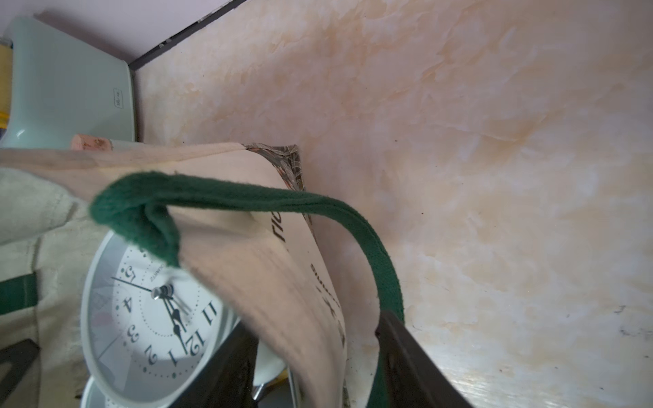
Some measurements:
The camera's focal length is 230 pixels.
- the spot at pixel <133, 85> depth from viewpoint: 49.1 cm.
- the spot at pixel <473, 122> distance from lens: 21.6 cm.
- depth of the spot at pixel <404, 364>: 7.0 cm.
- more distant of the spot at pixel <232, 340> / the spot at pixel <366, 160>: The spot at pixel <366, 160>.
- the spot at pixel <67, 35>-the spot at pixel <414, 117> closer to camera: The spot at pixel <414, 117>.
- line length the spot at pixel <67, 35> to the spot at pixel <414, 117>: 61.0 cm.
